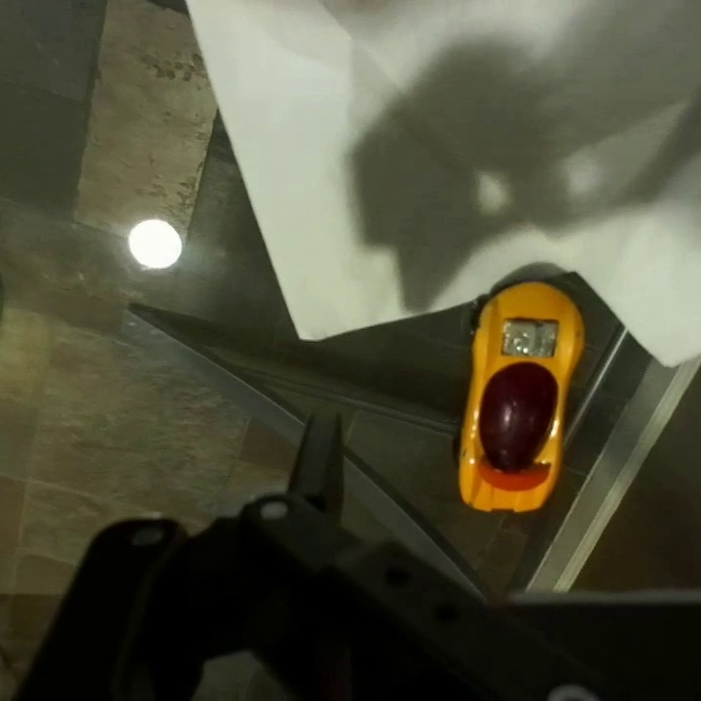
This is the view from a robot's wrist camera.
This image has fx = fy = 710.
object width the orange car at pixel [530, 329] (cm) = 3
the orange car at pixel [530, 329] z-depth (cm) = 19
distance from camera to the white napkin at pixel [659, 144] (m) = 0.18
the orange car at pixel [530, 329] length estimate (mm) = 69
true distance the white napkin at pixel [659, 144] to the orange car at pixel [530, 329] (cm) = 6
